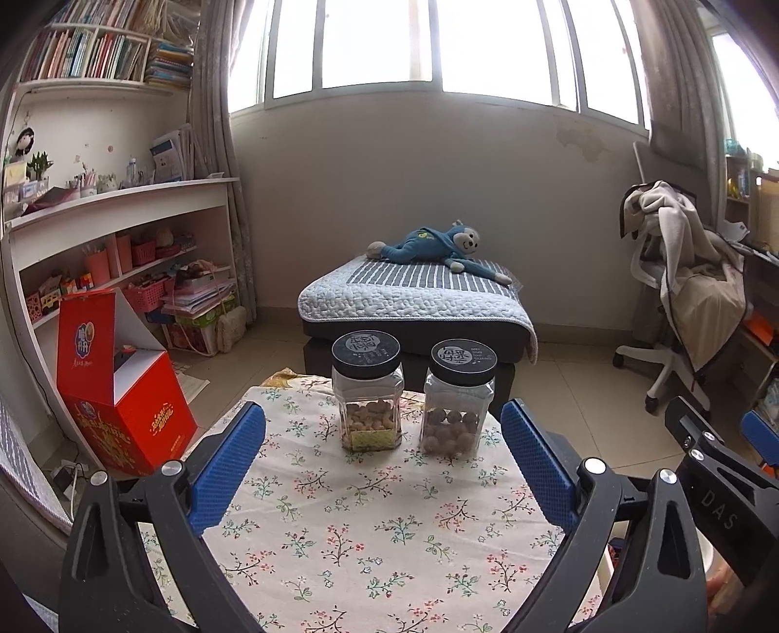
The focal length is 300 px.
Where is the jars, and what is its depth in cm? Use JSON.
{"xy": [366, 394], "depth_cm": 38.5}
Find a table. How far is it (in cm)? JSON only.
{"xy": [370, 546], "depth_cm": 28.7}
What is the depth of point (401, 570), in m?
0.256
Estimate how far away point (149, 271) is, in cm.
105.1
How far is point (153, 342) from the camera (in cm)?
62.8
